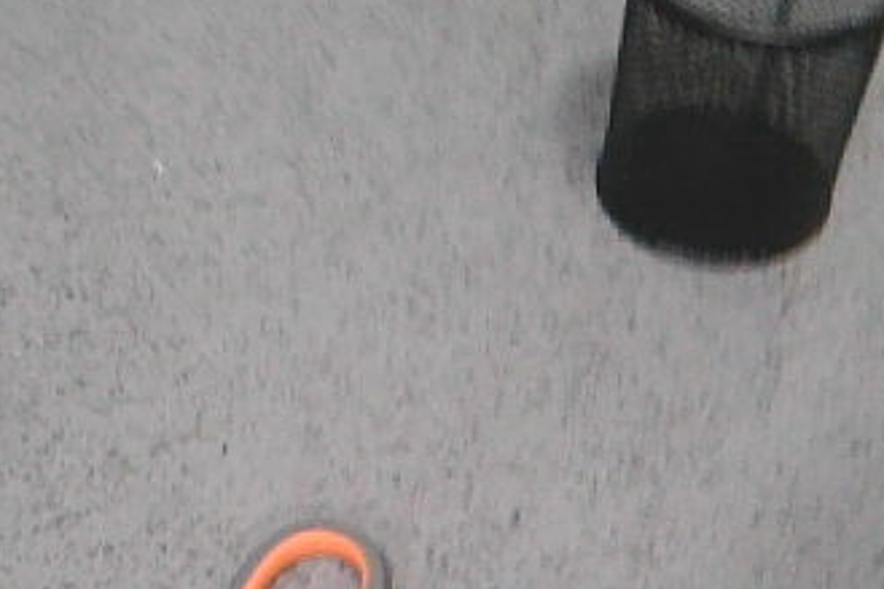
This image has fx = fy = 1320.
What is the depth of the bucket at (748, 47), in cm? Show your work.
Physical size ≈ 7.5 cm
Opposite edges: (618, 56), (869, 79)
Apparent size = √((869 − 618)² + (79 − 56)²) = 252 px
Distance = focal length × physical size / apparent size = 1320 × 7.5 / 252 = 39.3 cm
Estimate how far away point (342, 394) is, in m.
0.411
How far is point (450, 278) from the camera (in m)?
0.439
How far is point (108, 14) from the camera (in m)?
0.510
